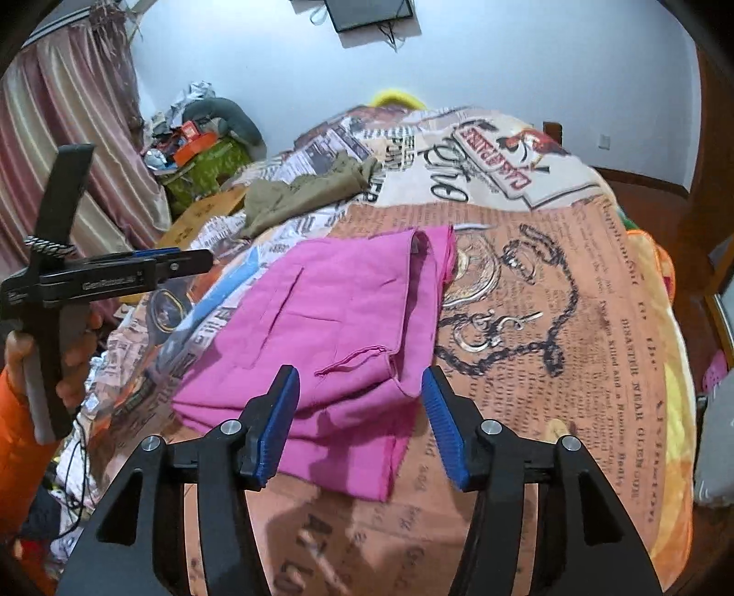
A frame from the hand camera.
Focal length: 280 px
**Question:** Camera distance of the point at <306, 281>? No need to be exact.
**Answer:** 240mm.

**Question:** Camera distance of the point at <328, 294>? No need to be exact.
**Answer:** 222mm.

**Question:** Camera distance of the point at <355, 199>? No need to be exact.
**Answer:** 435mm.

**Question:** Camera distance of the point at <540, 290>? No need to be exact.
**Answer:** 240mm.

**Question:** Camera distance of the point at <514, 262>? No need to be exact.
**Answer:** 270mm.

